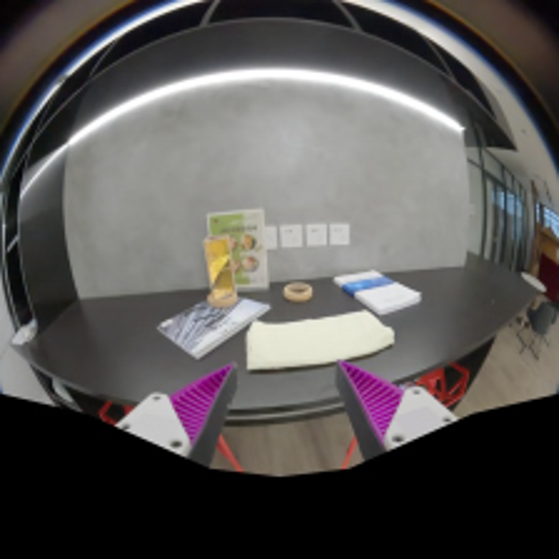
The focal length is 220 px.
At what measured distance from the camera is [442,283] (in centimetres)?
79.7

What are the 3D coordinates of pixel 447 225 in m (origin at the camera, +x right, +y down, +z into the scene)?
(0.935, -0.295, 0.915)

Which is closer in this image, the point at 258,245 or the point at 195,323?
the point at 195,323

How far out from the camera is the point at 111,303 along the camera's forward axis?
2.540 ft

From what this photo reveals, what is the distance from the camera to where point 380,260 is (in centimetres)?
93.5

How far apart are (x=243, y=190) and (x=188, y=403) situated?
799mm

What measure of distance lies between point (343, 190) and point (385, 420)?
0.879m

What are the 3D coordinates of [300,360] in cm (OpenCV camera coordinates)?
(4.5, 17.8, 45.1)

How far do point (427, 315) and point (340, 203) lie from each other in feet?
1.797

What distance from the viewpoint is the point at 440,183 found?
2.733 feet

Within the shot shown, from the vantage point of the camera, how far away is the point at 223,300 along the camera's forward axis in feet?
2.300

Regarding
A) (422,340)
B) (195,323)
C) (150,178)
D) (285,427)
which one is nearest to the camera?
(422,340)

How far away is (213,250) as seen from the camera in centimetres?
64.9

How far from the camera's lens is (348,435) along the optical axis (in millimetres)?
1112

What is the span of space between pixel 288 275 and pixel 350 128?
0.703 meters

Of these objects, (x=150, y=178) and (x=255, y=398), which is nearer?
(x=255, y=398)

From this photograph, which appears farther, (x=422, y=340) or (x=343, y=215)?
(x=343, y=215)

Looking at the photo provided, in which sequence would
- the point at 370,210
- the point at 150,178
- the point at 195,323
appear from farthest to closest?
the point at 370,210 > the point at 150,178 > the point at 195,323

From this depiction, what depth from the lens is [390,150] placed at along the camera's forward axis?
0.769 metres

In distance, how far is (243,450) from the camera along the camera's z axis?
104.7 cm

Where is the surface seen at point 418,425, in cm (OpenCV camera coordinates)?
(5.8, 6.2, 6.0)

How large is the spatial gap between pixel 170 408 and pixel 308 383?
0.366 metres

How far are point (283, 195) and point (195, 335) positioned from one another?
0.590 m
